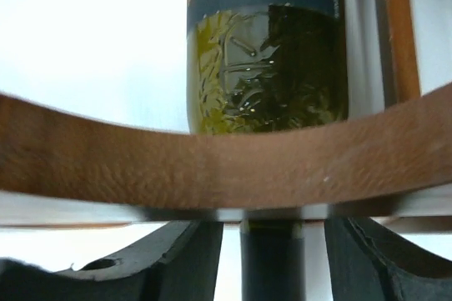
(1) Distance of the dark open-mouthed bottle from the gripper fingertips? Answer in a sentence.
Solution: The fingertips are 6.0cm from the dark open-mouthed bottle.
